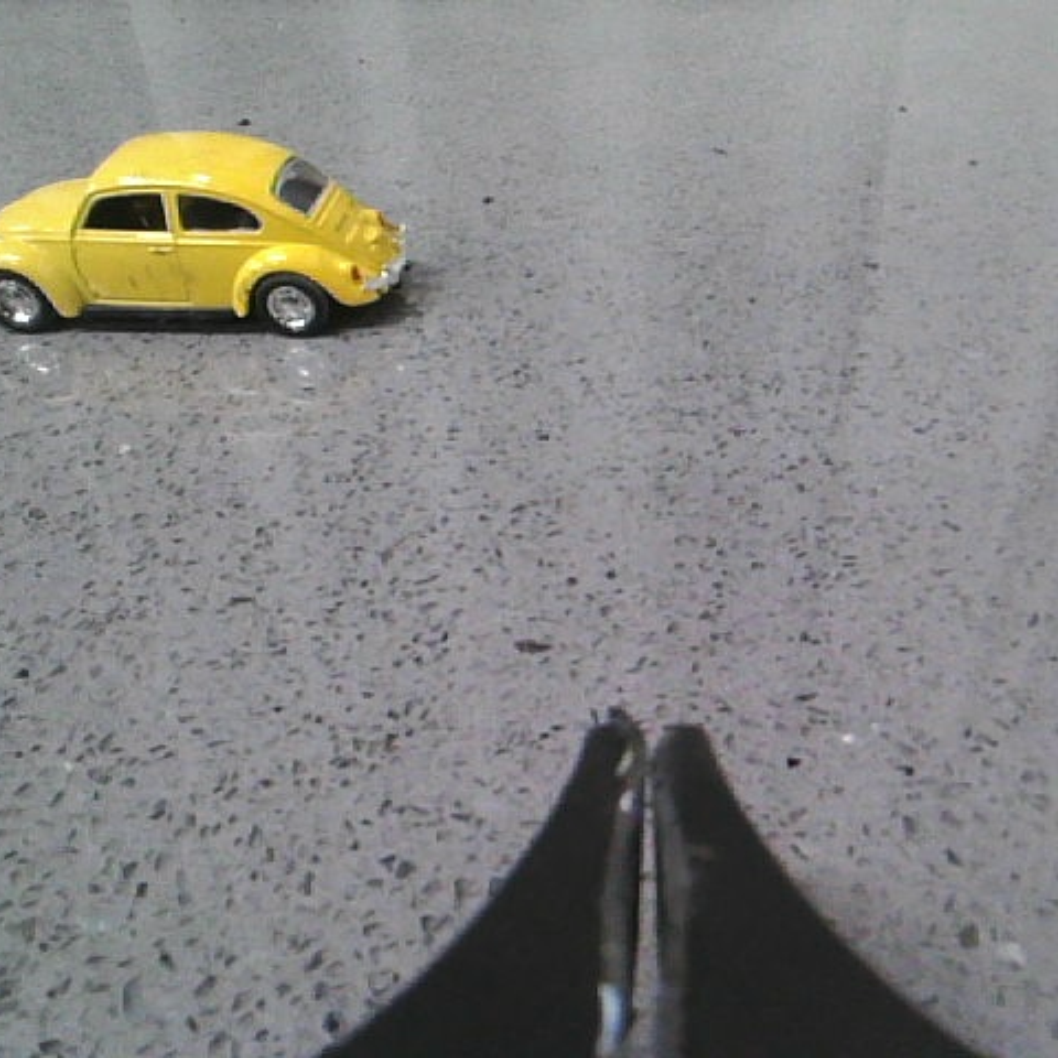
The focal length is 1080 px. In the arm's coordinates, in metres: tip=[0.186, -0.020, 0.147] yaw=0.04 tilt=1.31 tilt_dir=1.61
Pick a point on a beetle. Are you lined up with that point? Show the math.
Beetle: pixel (184, 232)
Going straight down, the gripper lands at: (662, 1003)
Offset right in the image ≈ -0.112 m
Offset up in the image ≈ 0.186 m
Image right, in the arm's axes = (cos(yaw), sin(yaw)) = (cos(0.04), sin(0.04)) = (0.999, 0.040)
Image up, in the arm's axes = (-sin(yaw), cos(yaw)) = (-0.040, 0.999)
Move = offset right × image right + offset up × image up = -0.112 × (0.999, 0.040) + 0.186 × (-0.040, 0.999) = (-0.119, 0.181) m
Target = tip + move = (0.186, -0.020) + (-0.119, 0.181) = (0.067, 0.161) m
Distance to move = √((-0.119)² + 0.181²) = 0.217 m
Lined up (within 0.02 m)? 0.217 ≥ 0.02, so no
